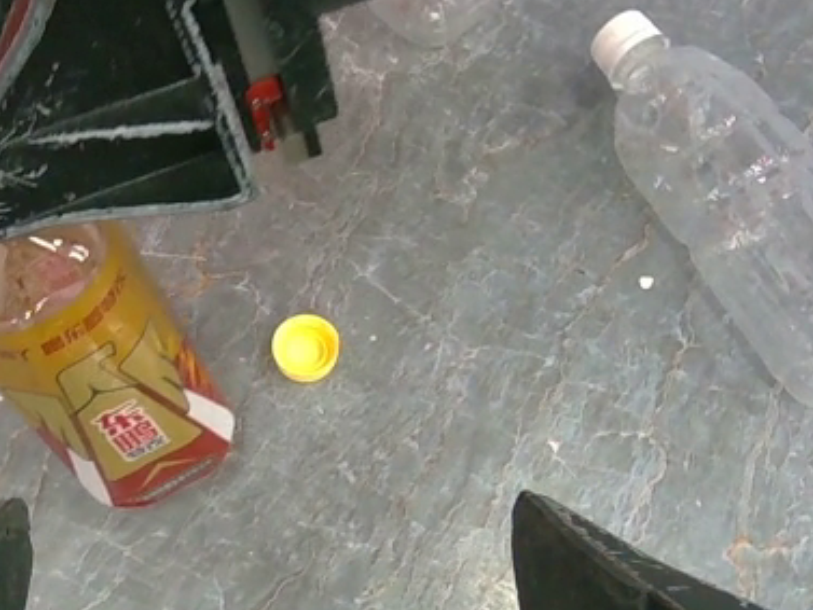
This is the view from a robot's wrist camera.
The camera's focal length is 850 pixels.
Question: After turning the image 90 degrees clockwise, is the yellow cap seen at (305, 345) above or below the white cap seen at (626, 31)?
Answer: above

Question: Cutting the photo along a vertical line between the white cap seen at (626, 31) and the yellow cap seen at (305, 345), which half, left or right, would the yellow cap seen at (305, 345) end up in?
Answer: left

